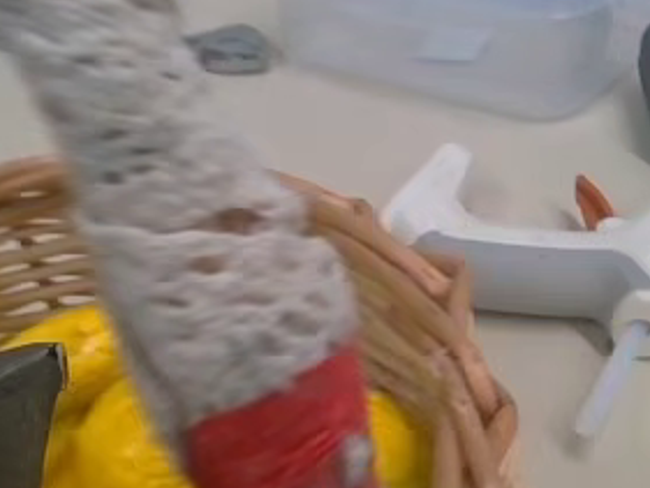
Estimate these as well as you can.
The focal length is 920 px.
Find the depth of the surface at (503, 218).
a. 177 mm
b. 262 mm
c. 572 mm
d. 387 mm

d. 387 mm

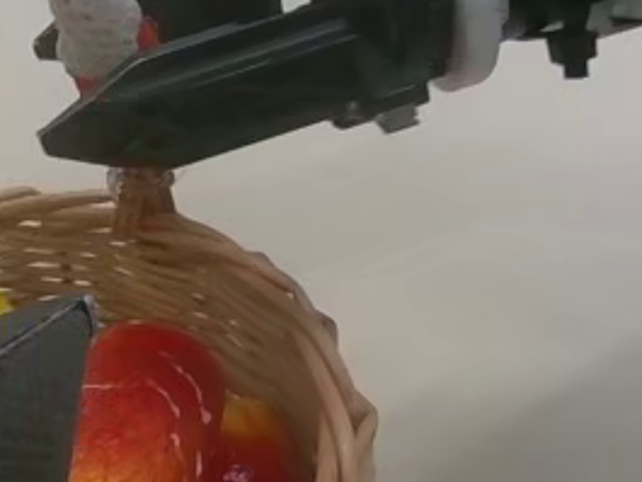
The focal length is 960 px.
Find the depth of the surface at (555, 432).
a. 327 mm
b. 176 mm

a. 327 mm

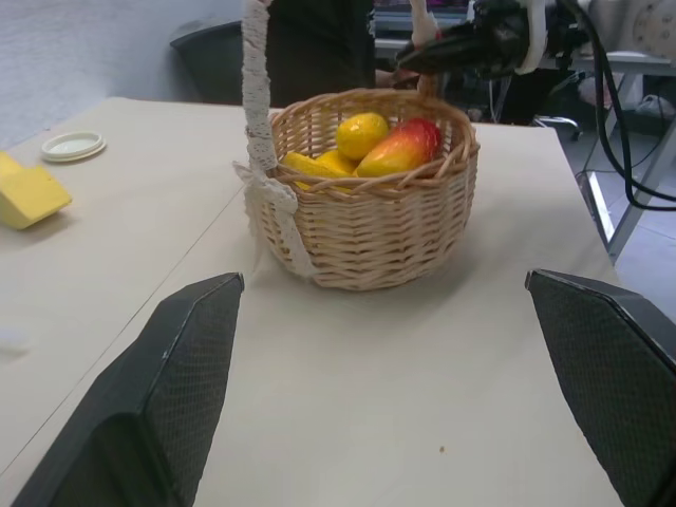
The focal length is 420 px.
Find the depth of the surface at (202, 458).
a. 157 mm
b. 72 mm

b. 72 mm

